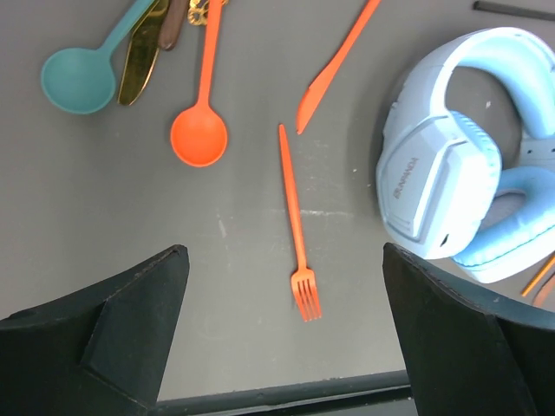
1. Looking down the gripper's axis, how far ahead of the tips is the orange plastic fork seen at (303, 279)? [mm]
72 millimeters
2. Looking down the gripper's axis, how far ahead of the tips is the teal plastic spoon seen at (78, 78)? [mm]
128 millimeters
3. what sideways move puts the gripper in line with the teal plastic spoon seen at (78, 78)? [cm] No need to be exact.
left 14 centimeters
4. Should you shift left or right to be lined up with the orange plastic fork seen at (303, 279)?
right
